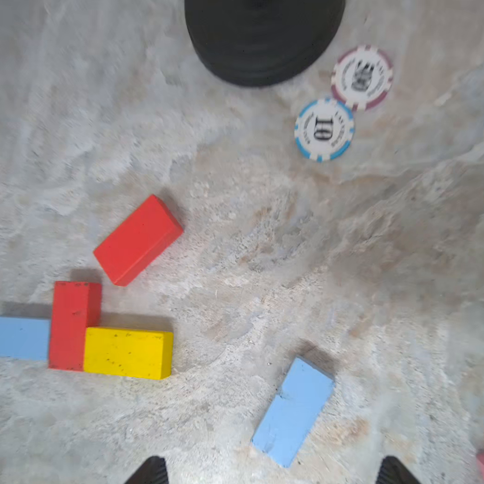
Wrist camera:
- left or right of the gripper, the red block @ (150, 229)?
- left
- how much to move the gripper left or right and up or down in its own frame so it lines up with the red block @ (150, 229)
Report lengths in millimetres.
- 85 millimetres to the left / 25 millimetres up
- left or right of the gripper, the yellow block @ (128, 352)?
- left
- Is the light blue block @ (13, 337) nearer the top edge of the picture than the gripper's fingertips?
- yes
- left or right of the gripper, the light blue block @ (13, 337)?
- left
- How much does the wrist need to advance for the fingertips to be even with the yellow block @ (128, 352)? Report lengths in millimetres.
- roughly 113 millimetres
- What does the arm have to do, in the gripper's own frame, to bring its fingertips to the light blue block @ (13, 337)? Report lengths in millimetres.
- 194 millimetres to the left / 48 millimetres down / 132 millimetres forward
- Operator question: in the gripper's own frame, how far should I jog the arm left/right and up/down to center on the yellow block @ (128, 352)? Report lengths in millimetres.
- 99 millimetres to the left / 46 millimetres down
